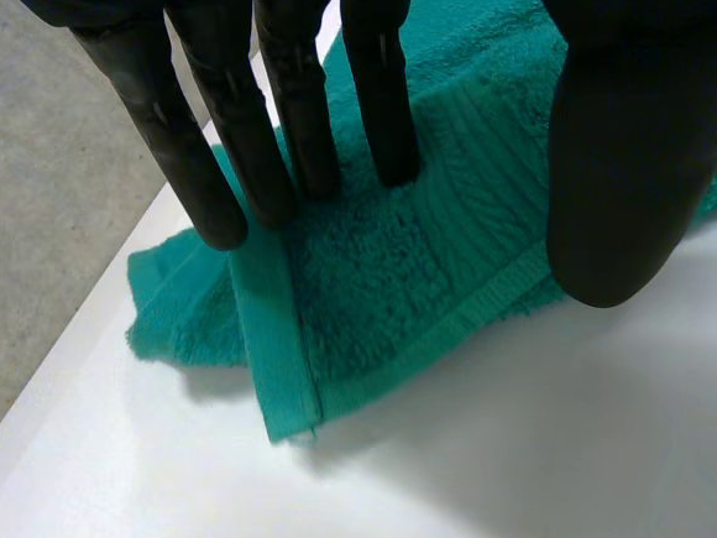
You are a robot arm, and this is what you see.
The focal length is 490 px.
(1) What's the distance to the surface at 215,500 from the camera position in inches? Digits only.
Solution: 6.7
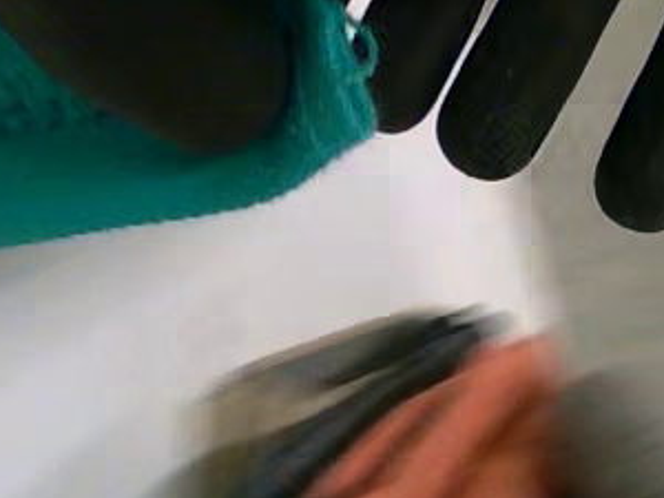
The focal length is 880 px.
(2) What's the distance to the surface at 366,211 from the camera position in inches? Digits only.
Solution: 18.4
